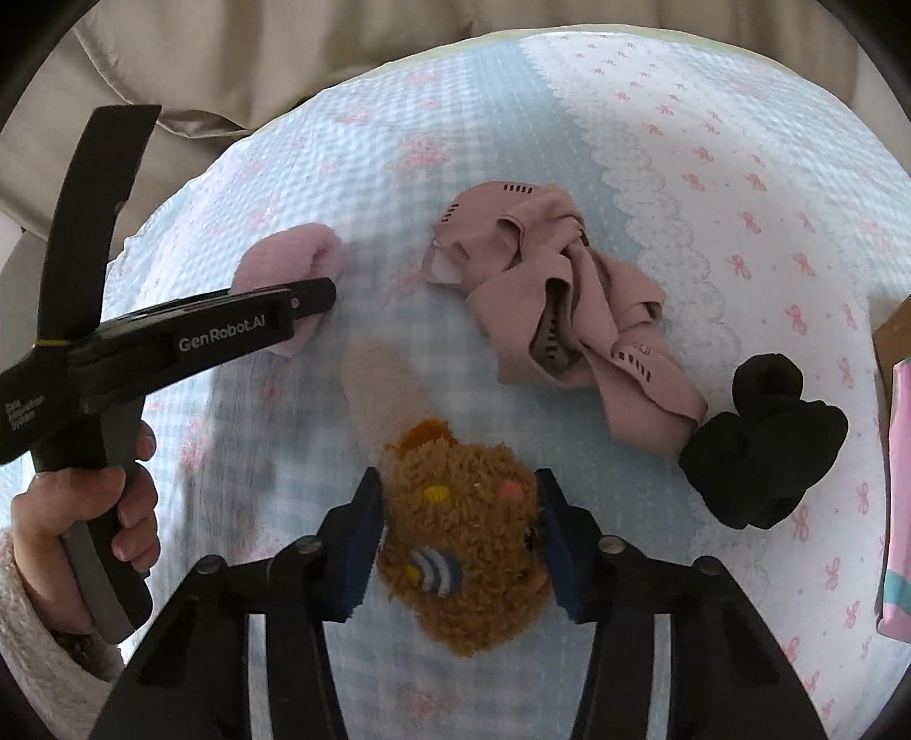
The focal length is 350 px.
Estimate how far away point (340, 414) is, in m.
0.15
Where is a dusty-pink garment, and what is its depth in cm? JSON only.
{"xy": [567, 314], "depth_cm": 10.8}
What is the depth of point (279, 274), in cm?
14.5
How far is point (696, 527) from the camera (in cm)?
9.5
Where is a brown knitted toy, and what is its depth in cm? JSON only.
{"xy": [460, 556], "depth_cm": 9.1}
